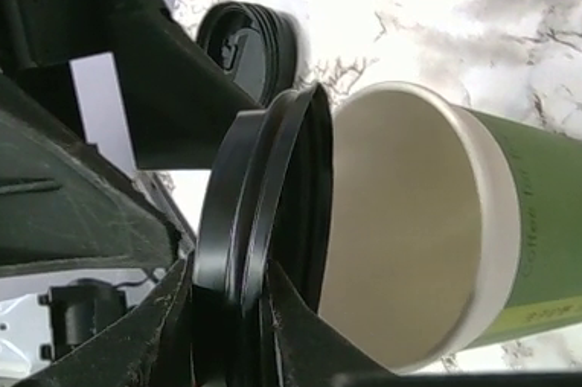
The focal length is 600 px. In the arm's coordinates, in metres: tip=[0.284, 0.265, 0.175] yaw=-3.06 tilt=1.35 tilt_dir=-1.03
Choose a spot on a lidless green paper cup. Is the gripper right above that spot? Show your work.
Lidless green paper cup: at (486, 229)
Where the gripper would land: (424, 276)
Error right in the image ≈ 0.036 m
Error up in the image ≈ 0.009 m
Image right, in the arm's axes = (cos(yaw), sin(yaw)) = (cos(-3.06), sin(-3.06)) = (-0.997, -0.082)
Image up, in the arm's axes = (-sin(yaw), cos(yaw)) = (0.082, -0.997)
Move = error right × image right + error up × image up = 0.036 × (-0.997, -0.082) + 0.009 × (0.082, -0.997) = (-0.035, -0.012) m
New position = tip + move = (0.284, 0.265) + (-0.035, -0.012) = (0.249, 0.253) m
Distance to move = √((-0.035)² + (-0.012)²) = 0.037 m
Lined up (within 0.02 m)? 0.037 ≥ 0.02, so no
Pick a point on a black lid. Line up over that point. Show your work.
Black lid: at (250, 38)
Where the gripper would land: (424, 276)
Error right in the image ≈ -0.237 m
Error up in the image ≈ 0.192 m
Image right, in the arm's axes = (cos(yaw), sin(yaw)) = (cos(-3.06), sin(-3.06)) = (-0.997, -0.082)
Image up, in the arm's axes = (-sin(yaw), cos(yaw)) = (0.082, -0.997)
Move = error right × image right + error up × image up = -0.237 × (-0.997, -0.082) + 0.192 × (0.082, -0.997) = (0.252, -0.172) m
New position = tip + move = (0.284, 0.265) + (0.252, -0.172) = (0.536, 0.093) m
Distance to move = √(0.252² + (-0.172)²) = 0.305 m
Lined up before the move (within 0.02 m)? 0.305 ≥ 0.02, so no
